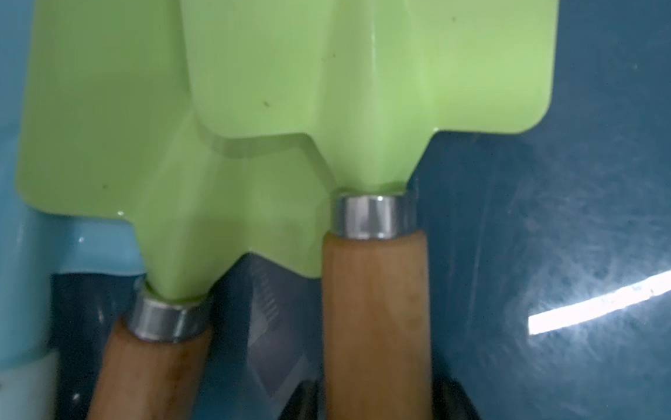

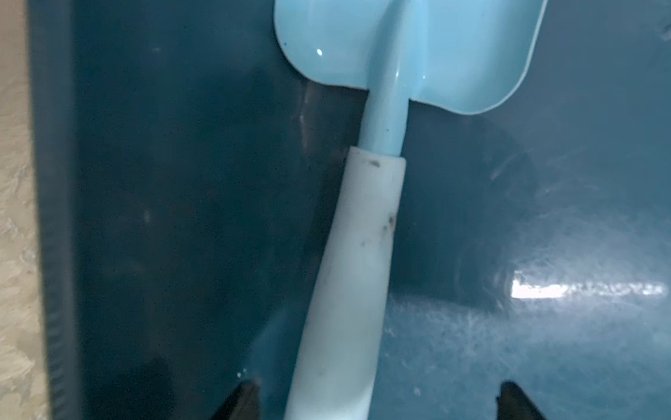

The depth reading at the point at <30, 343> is 18 cm.
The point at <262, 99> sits 11 cm from the camera.
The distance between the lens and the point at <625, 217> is 11 cm.
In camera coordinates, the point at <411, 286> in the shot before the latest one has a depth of 8 cm.
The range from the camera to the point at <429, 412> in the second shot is 15 cm.
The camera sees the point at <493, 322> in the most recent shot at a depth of 14 cm.
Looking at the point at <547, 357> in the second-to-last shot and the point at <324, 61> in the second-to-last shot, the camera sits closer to the point at <324, 61> in the second-to-last shot.
